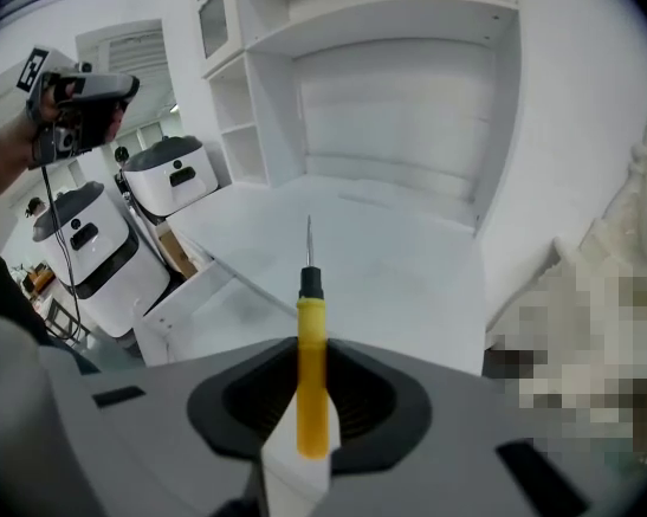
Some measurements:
**What's the camera's distance to the screwdriver at (312, 355) in inches? Answer in JSON.**
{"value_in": 4.1}

**If I'm looking through this camera, how far away is the surface at (379, 111) in inches? Answer in JSON.**
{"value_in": 19.7}

